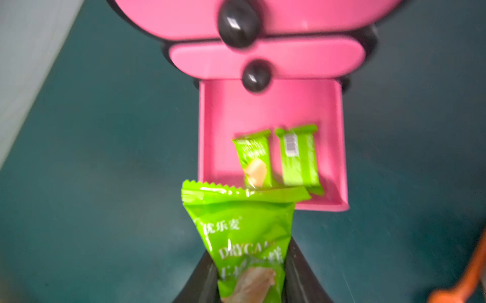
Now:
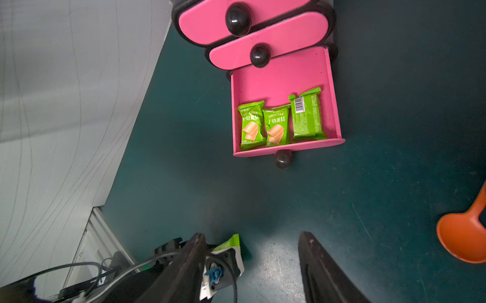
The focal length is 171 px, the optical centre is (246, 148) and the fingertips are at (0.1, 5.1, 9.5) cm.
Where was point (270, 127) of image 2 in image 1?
[247, 164]
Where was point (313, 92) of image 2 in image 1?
[308, 130]
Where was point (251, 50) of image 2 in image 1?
[245, 64]
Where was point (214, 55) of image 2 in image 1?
[180, 57]
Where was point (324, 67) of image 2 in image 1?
[332, 104]
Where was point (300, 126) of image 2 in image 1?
[292, 174]
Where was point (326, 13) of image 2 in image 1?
[366, 45]
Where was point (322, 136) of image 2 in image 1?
[319, 189]
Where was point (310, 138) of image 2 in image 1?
[304, 188]
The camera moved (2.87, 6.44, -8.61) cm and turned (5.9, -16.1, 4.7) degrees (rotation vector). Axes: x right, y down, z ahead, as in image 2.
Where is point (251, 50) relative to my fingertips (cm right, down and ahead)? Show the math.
Match in image 1: (245, 64)
Lens distortion: small
Corrected for the turn = (245, 64) rotated by (-5.9, 16.1, -4.7) degrees = (287, 81)
Parallax in x = 287 - 251 = 36 px
Pixels from centre = 287 - 246 = 41 px
Depth = (focal length · move right - pixels from centre · move ahead) / parallax = (171 · 2.87 - 41 · (-8.61)) / 36 = (490.77 - (-353.01)) / 36 = 843.78 / 36 = 23.4 cm
Right of the camera ≈ 0.6 cm
Down from the camera ≈ -12.6 cm
Offset = (right, down, depth) - fingertips = (0.6, -12.6, 23.4) - (0.1, 5.1, 9.5) = (0.5, -17.7, 13.9) cm
Between the fingers? no
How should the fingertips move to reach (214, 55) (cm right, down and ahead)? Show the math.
Match in image 1: (180, 57)
Lens distortion: small, but non-square pixels can throw off triangulation
Depth ≈ 23.9 cm
Right of the camera ≈ -4.5 cm
Down from the camera ≈ -12.1 cm
Offset = (right, down, depth) - fingertips = (-4.5, -12.1, 23.9) - (0.1, 5.1, 9.5) = (-4.6, -17.2, 14.4) cm
Between the fingers? no
